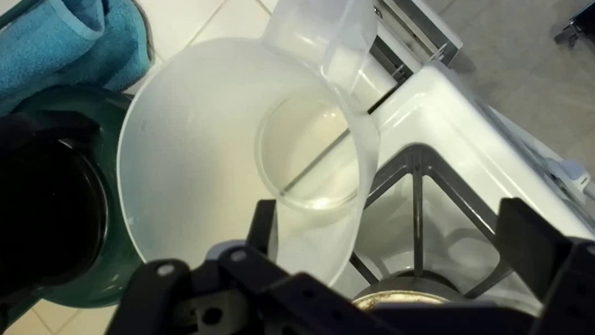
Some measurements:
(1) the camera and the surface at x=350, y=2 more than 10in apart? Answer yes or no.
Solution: No.
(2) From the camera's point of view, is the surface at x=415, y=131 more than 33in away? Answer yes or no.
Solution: No.
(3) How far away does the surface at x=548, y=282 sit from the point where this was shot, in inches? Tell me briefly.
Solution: Roughly 4.9in from the viewpoint.
